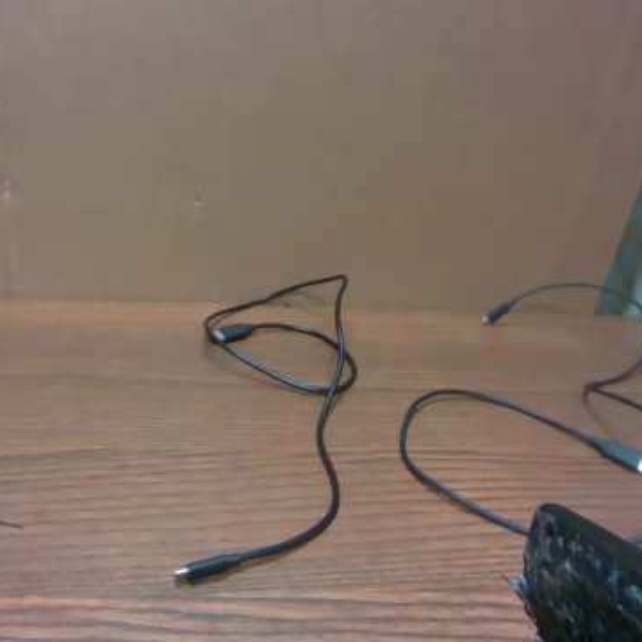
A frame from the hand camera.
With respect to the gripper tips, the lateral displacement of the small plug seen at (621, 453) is 0.274 m right.
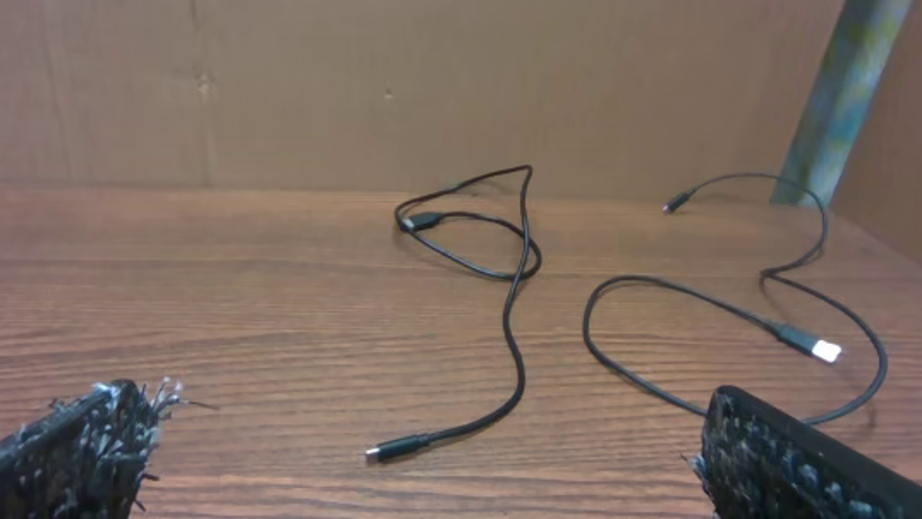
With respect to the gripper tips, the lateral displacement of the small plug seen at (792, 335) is 0.273 m right.
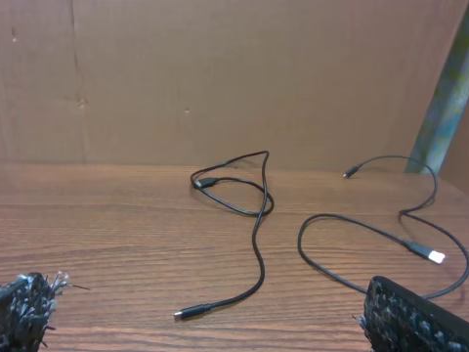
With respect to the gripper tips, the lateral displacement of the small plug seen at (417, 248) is 0.274 m right.
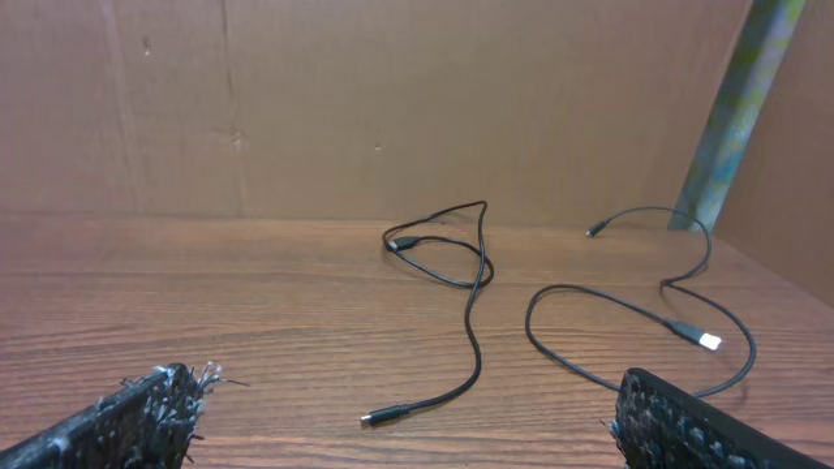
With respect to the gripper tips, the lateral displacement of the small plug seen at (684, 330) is 0.273 m right.
